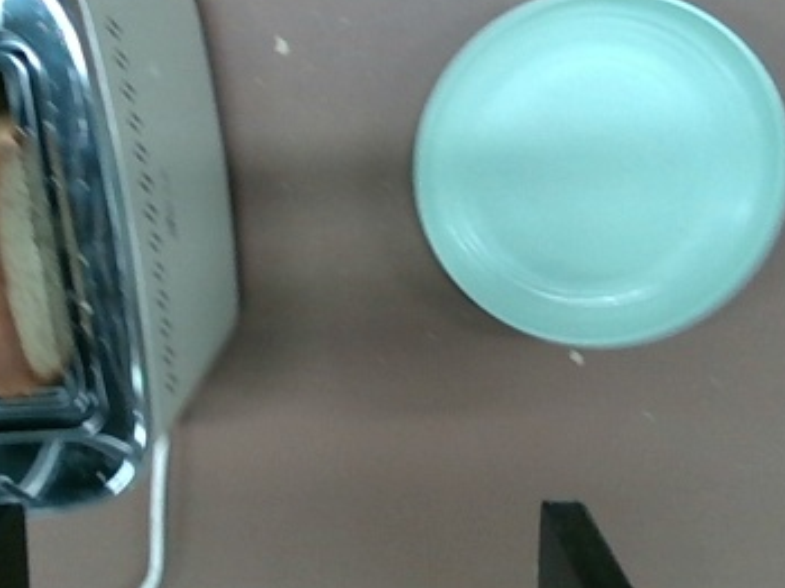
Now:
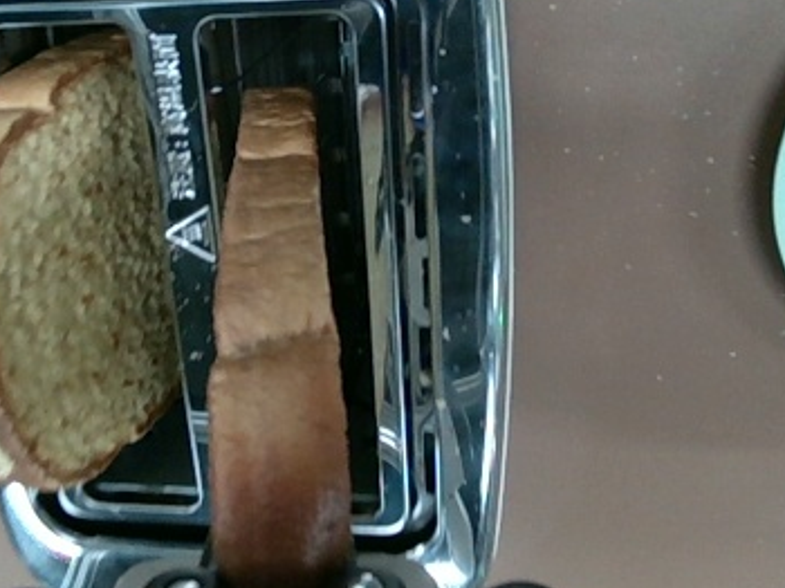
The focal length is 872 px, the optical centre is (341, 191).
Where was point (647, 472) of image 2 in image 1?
[387, 442]
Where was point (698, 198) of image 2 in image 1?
[384, 214]
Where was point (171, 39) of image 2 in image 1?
out of view
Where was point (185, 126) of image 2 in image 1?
out of view
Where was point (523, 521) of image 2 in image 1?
[300, 494]
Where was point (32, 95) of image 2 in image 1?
out of view
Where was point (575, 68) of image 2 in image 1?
[281, 123]
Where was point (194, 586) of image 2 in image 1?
on the gripper
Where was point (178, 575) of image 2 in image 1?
on the gripper
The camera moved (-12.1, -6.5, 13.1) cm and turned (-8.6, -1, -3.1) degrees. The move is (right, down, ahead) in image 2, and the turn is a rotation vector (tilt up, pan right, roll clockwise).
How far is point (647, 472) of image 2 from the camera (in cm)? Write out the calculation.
In image 1: (387, 442)
Lens distortion: small
Without the rotation = (387, 442) rotated by (8.6, 1, 3.1) degrees = (391, 308)
Parallax in x = 391 - 647 = -256 px
Pixels from centre = 391 - 341 = 50 px
Depth = (focal length * move right - pixels from centre * move ahead) / parallax = (872 * (-12.1) - 50 * 13.1) / (-256) = (-10551.2 - 655) / (-256) = -11206.2 / (-256) = 43.8 cm
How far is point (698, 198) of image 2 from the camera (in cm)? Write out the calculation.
In image 1: (384, 214)
Lens distortion: small
Without the rotation = (384, 214) rotated by (8.6, 1, 3.1) degrees = (402, 85)
Parallax in x = 402 - 698 = -296 px
Pixels from centre = 402 - 341 = 61 px
Depth = (focal length * move right - pixels from centre * move ahead) / parallax = (872 * (-12.1) - 61 * 13.1) / (-296) = (-10551.2 - 799.1) / (-296) = -11350.3 / (-296) = 38.3 cm
